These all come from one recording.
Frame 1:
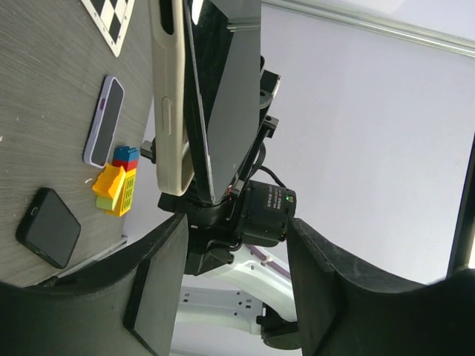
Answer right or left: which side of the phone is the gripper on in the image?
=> right
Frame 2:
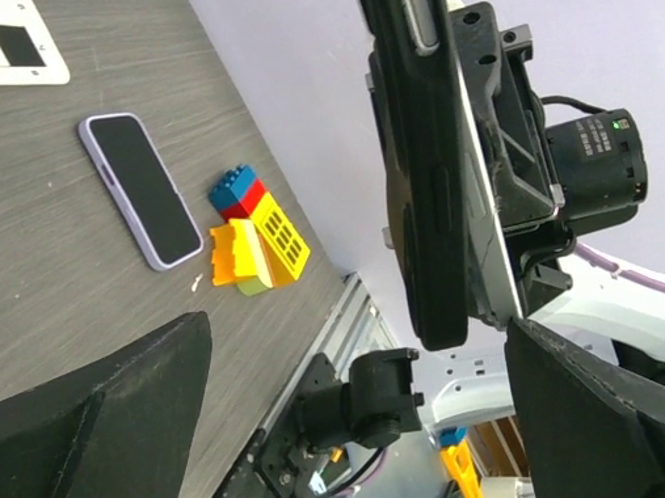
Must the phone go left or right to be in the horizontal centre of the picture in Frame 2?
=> right
